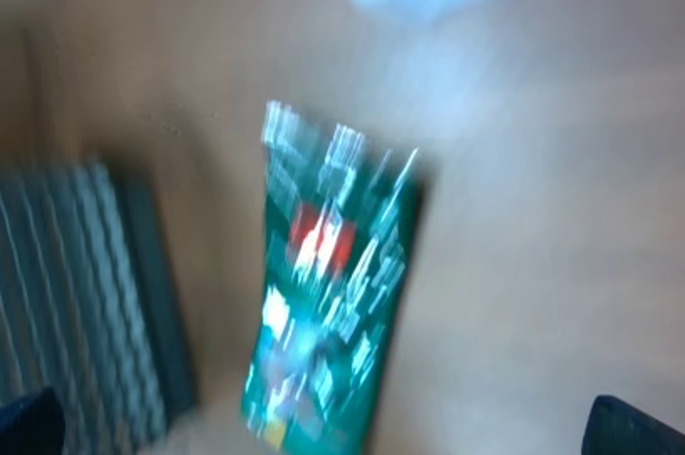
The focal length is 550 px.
Along the gripper's pointing direction, would the green packet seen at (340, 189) lie beyond a 50 cm advance? Answer yes or no.
no
Is the robot's tool lined up with the green packet, allowing 5 cm of error? Answer yes or no.
no
